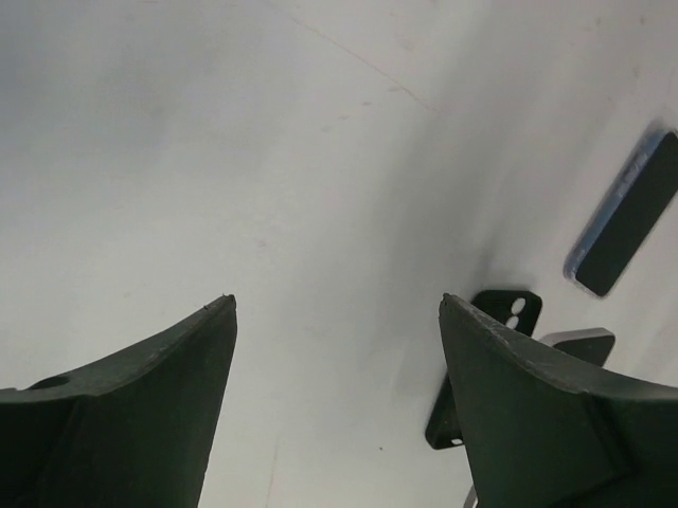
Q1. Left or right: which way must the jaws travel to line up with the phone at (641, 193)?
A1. right

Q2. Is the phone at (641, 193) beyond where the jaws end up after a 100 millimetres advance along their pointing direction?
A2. Yep

